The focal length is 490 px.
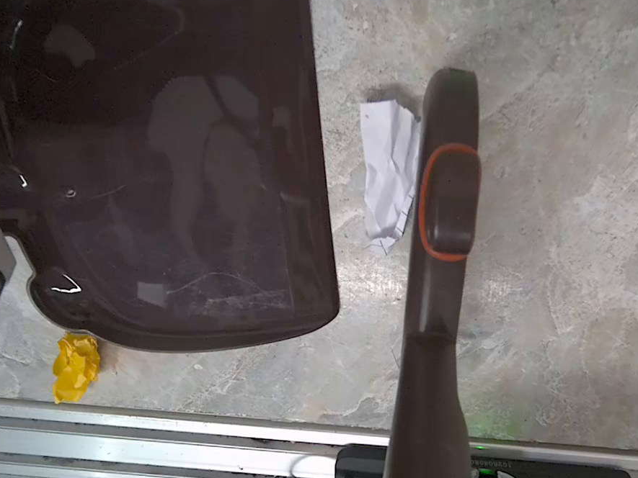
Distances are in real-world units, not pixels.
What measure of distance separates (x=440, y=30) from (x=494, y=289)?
0.411 ft

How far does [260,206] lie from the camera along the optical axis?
27.3 cm

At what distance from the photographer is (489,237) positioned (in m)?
0.255

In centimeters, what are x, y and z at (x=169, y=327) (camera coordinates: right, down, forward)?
(-8.6, 5.2, 30.5)

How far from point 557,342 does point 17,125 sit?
297 millimetres

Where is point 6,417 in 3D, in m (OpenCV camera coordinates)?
(-0.208, 0.117, 0.356)

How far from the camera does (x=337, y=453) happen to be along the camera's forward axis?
0.313 metres

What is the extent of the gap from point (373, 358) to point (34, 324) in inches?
8.16

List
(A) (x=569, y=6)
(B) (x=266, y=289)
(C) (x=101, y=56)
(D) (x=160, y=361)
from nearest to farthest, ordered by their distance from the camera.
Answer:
(A) (x=569, y=6)
(C) (x=101, y=56)
(B) (x=266, y=289)
(D) (x=160, y=361)

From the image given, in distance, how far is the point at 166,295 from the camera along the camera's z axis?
29.8cm

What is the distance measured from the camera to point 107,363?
0.327 m

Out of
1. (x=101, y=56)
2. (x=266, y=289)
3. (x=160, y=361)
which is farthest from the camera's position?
(x=160, y=361)

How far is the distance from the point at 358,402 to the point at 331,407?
0.018 metres

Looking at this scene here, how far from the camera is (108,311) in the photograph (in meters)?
0.307

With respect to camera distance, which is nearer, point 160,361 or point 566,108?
point 566,108

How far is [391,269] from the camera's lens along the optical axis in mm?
271

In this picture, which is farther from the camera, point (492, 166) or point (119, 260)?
point (119, 260)

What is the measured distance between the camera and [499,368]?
274 millimetres

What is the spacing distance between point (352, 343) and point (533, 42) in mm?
176

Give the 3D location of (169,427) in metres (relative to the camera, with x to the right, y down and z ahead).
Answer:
(-0.098, 0.120, 0.331)

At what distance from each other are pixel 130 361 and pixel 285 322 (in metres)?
0.106

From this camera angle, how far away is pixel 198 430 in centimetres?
32.8

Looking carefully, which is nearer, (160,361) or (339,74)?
(339,74)
